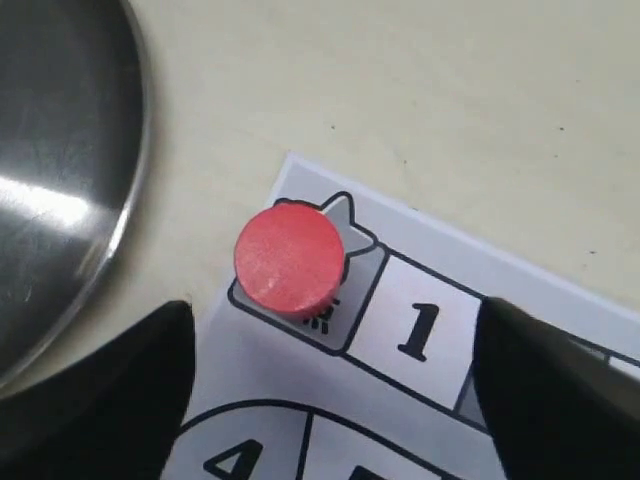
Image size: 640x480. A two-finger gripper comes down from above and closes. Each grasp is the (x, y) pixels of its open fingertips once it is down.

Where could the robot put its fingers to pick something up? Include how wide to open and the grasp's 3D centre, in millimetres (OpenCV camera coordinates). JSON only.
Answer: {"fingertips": [[217, 295], [367, 246]], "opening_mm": 57, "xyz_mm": [-9, 18, 179]}

